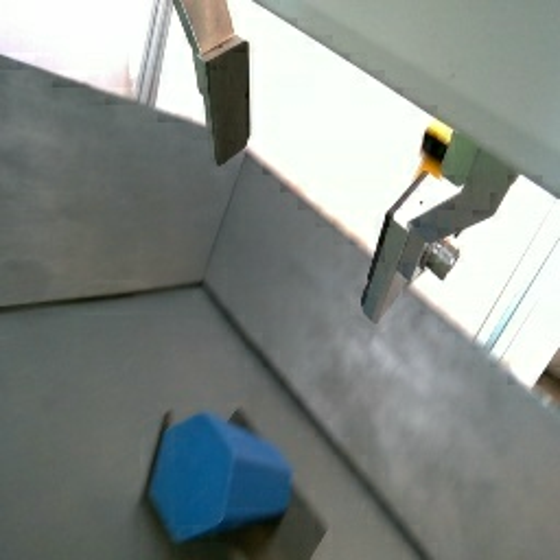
Find the distance between pixel (114, 47) and the camera.
92.2 cm
Looking at this photo, what's the depth of pixel (429, 410)?
42.4 cm
Which is farther out, pixel (171, 246) or pixel (259, 512)?
pixel (171, 246)
Measure the straight-line distance from pixel (449, 460) to pixel (171, 246).
42.5 cm
